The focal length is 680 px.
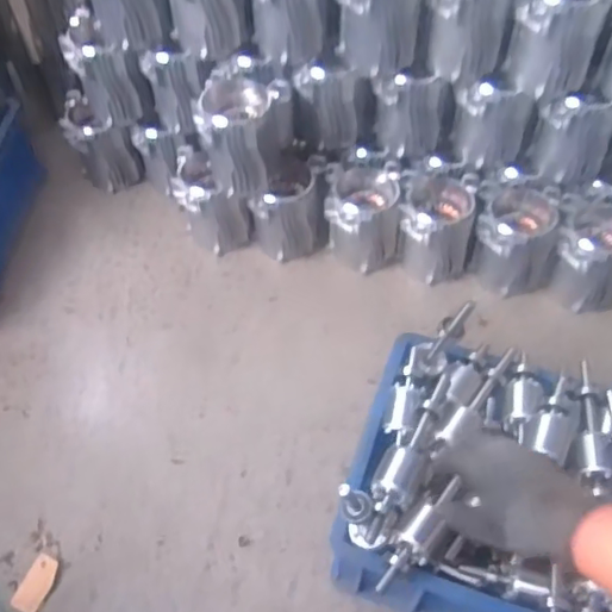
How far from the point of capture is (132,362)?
3.313 feet

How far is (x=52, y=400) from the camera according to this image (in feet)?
3.215

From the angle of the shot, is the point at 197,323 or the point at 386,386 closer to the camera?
the point at 386,386

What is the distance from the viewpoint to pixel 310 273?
1109 mm

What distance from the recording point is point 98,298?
1.088m

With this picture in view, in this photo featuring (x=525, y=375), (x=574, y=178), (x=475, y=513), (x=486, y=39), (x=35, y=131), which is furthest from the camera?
(x=35, y=131)

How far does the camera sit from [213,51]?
982mm

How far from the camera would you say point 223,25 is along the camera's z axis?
95.5 centimetres

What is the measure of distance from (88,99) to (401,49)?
50.2 cm

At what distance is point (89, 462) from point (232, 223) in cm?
42.5

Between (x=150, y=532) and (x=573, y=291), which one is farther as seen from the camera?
(x=573, y=291)

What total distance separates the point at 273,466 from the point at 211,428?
0.101m

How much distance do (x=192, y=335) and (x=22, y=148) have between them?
454 mm

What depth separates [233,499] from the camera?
2.877 ft

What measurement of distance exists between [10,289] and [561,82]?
0.876 meters

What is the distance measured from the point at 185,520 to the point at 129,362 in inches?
10.51

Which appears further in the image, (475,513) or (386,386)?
(386,386)

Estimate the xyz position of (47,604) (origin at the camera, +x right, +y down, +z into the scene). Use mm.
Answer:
(-308, 356, 798)

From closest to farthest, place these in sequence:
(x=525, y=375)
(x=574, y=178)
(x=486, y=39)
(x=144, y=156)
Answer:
(x=525, y=375)
(x=486, y=39)
(x=574, y=178)
(x=144, y=156)

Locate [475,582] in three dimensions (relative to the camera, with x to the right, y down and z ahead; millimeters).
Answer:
(177, 289, 702)

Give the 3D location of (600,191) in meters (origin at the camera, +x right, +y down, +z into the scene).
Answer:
(0.442, -0.171, 1.040)

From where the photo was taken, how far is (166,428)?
0.937 meters

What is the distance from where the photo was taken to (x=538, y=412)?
765 millimetres
